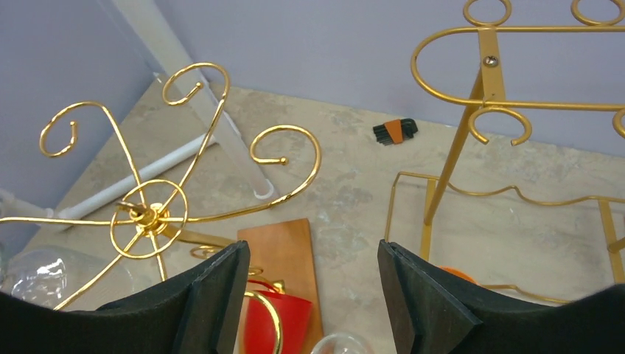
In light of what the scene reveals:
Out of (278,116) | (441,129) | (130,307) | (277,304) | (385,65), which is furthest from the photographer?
(278,116)

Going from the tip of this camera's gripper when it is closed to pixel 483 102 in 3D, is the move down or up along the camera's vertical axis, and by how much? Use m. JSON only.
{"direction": "up", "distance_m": 0.076}

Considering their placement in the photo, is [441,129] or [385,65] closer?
[385,65]

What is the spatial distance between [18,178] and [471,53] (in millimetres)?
805

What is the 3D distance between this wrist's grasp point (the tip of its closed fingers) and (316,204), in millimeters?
405

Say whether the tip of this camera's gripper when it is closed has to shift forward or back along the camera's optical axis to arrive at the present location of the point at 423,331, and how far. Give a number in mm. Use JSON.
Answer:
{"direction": "back", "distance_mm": 60}

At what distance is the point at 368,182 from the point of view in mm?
558

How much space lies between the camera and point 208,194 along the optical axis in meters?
0.60

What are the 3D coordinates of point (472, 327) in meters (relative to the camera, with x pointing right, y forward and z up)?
(0.029, 0.060, -0.028)

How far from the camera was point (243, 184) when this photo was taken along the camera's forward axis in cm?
59.5

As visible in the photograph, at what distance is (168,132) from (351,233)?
1.487 feet

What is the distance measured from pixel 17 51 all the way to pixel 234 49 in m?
0.36

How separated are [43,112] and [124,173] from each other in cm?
17.6

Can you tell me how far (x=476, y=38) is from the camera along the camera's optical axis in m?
0.44

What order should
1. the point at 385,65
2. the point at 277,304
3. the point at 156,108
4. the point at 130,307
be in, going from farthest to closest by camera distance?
the point at 156,108
the point at 385,65
the point at 277,304
the point at 130,307

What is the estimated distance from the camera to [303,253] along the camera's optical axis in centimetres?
49.7

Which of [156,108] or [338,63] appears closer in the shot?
[338,63]

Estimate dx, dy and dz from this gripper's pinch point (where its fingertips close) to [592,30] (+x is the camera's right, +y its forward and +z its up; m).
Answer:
(0.194, 0.073, 0.132)

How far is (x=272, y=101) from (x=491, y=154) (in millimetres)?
437

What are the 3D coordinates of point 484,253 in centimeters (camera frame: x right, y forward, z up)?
(24.7, 47.3, -10.7)

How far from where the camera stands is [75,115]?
0.65 meters

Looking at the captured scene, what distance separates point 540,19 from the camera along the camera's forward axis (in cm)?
38.7

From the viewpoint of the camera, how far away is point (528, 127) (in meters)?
0.18

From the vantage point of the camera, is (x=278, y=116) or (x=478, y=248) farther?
(x=278, y=116)

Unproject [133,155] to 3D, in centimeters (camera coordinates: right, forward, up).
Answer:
(-38.9, 67.0, 5.5)

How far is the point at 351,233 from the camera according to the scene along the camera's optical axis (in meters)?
0.52

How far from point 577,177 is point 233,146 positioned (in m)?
0.53
